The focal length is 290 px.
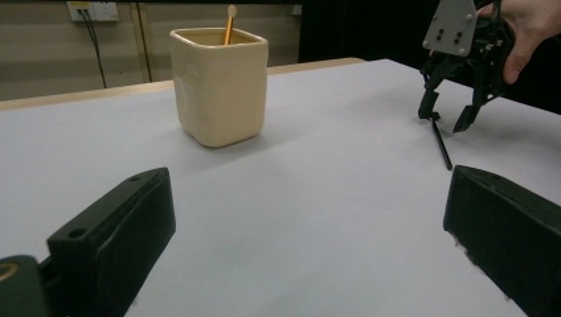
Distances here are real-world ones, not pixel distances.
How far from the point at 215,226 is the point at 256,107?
145 mm

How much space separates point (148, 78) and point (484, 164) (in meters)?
1.477

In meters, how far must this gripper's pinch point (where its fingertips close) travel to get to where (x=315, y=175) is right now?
0.183

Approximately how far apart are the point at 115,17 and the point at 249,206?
4.396 feet

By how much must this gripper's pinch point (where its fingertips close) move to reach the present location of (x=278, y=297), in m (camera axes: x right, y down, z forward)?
(-0.011, 0.082, 0.068)

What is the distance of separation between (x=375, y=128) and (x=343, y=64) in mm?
379

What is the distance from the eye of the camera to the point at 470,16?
313 mm

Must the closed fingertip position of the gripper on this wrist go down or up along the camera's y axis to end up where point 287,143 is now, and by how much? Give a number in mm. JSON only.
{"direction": "up", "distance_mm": 25}

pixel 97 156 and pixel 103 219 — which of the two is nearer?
pixel 103 219

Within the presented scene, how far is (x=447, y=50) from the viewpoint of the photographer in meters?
0.344

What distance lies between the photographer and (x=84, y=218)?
0.201ft

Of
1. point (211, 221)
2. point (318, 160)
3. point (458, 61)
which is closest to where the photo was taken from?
point (211, 221)

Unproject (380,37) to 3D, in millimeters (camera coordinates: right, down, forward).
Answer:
(451, -550, 1299)

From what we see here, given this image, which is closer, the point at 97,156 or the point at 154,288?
the point at 154,288

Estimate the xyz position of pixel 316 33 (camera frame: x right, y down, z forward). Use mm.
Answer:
(179, -626, 1435)

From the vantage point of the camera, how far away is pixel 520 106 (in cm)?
50.9

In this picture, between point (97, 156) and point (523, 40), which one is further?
point (523, 40)

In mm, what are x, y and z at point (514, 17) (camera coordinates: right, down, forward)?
(267, -162, 327)

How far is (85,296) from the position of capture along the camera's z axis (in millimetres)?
57

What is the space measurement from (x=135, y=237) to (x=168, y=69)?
1584 mm

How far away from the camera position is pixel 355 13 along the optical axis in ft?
4.581

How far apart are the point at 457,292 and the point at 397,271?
0.040 meters

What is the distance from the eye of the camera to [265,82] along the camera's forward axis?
0.309 meters

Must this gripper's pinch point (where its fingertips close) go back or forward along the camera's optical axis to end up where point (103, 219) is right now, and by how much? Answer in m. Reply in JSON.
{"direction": "back", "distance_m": 0.053}

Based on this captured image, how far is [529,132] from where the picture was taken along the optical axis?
0.420m

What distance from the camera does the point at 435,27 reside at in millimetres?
346

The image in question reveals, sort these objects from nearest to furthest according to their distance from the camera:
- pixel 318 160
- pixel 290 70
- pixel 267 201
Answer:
1. pixel 267 201
2. pixel 318 160
3. pixel 290 70
